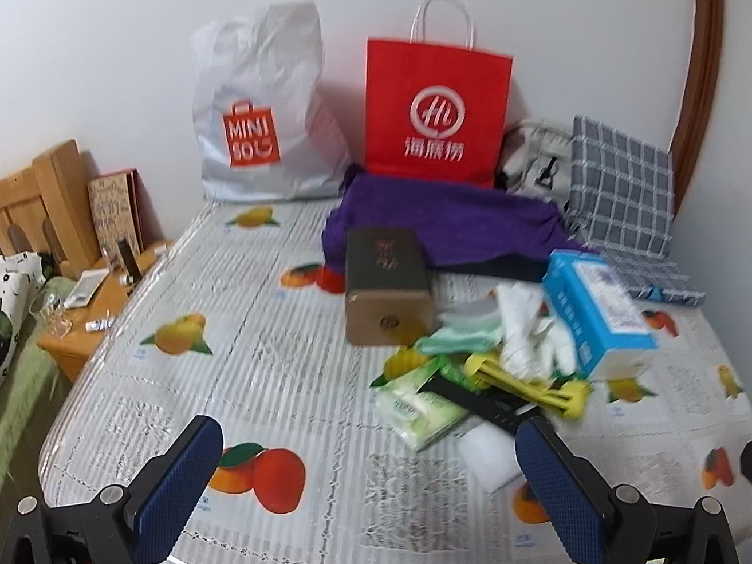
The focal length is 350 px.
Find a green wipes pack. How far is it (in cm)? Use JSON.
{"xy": [419, 408], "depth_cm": 26.8}
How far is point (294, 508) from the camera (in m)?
0.227
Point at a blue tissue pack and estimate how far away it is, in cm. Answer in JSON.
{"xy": [594, 311], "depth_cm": 31.2}
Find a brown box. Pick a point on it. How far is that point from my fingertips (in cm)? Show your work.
Where the fingertips would meet: at (369, 410), depth ≈ 13.1 cm
Brown box: at (385, 288), depth ≈ 31.0 cm
Ahead = object depth − fingertip depth = 31.0 − 13.1 = 17.9 cm
Right of the fingertips ≈ 1.4 cm
Down from the fingertips ≈ -6.1 cm
Distance = √(ahead² + right² + down²) = √(17.9² + 1.4² + (-6.1)²) = 19.0 cm
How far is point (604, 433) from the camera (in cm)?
27.3
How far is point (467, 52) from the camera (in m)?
0.405
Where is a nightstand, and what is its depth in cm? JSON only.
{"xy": [95, 311], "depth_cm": 58.6}
